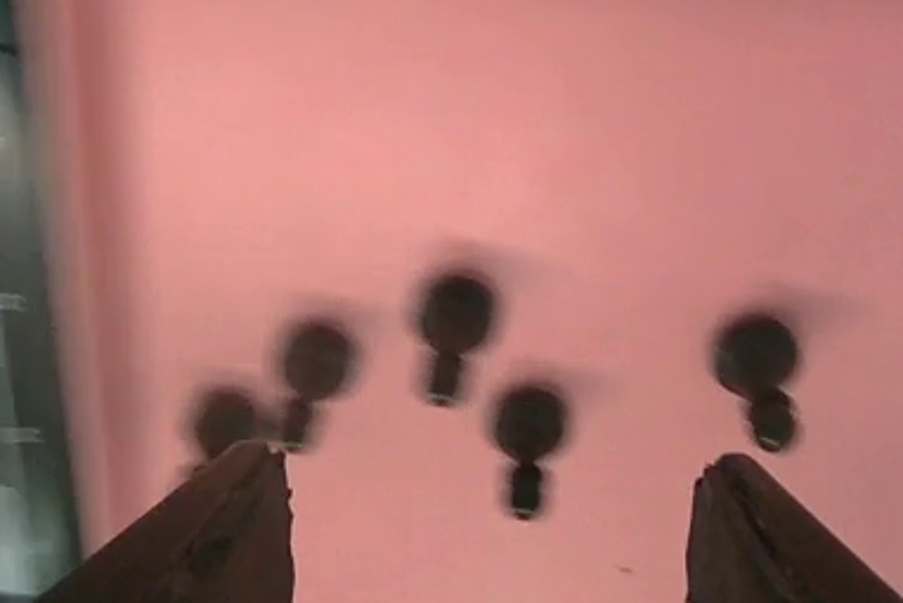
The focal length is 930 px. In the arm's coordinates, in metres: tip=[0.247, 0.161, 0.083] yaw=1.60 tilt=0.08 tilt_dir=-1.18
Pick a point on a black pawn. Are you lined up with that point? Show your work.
Black pawn: at (457, 310)
Going straight down, the gripper lands at: (530, 187)
Offset right in the image ≈ -0.013 m
Offset up in the image ≈ -0.022 m
Image right, in the arm's axes = (cos(yaw), sin(yaw)) = (cos(1.60), sin(1.60)) = (-0.029, 1.000)
Image up, in the arm's axes = (-sin(yaw), cos(yaw)) = (-1.000, -0.029)
Move = offset right × image right + offset up × image up = -0.013 × (-0.029, 1.000) + (-0.022) × (-1.000, -0.029) = (0.022, -0.012) m
Target = tip + move = (0.247, 0.161) + (0.022, -0.012) = (0.269, 0.149) m
Length of the move = √(0.022² + (-0.012)²) = 0.025 m
Lined up (within 0.02 m)? 0.025 ≥ 0.02, so no
